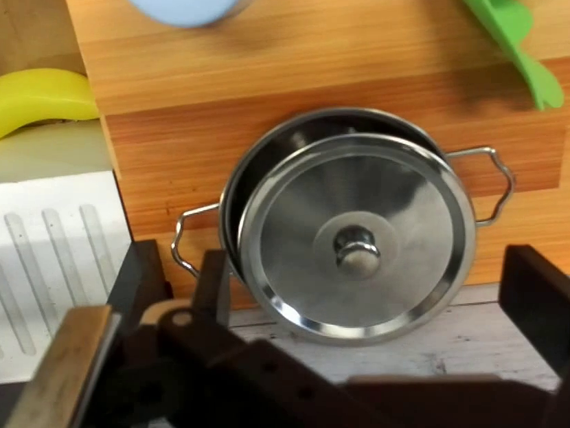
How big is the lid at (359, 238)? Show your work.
Actual size ~ 9.3 cm
Edges: (241, 238), (474, 238)
Apparent size = 474 - 241 = 233 px
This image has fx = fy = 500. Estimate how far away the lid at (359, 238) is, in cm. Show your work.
Distance from the camera = focal length * actual size / apparent size = 500 * 9.3 / 233 = 20.0 cm
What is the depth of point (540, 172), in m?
0.233
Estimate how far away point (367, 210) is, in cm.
19.8
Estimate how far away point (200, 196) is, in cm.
23.7
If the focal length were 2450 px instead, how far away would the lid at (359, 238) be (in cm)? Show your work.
Distance from the camera = focal length * actual size / apparent size = 2450 * 9.3 / 233 = 97.8 cm
